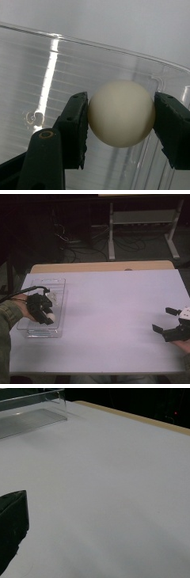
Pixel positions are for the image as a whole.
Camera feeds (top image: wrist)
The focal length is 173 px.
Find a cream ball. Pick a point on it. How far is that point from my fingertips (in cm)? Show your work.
Where the fingertips would meet: at (120, 106), depth ~ 11.4 cm
Cream ball: at (121, 113), depth ~ 8.8 cm
Forward = object depth - fingertip depth = 8.8 - 11.4 = -2.6 cm
Right of the fingertips ~ -0.2 cm
Down from the fingertips ~ 0.2 cm
Distance = sqrt(forward**2 + right**2 + down**2) = sqrt((-2.6)**2 + (-0.2)**2 + 0.2**2) = 2.6 cm
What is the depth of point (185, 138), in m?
0.071
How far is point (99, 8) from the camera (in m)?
0.181
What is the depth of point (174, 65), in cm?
18.5
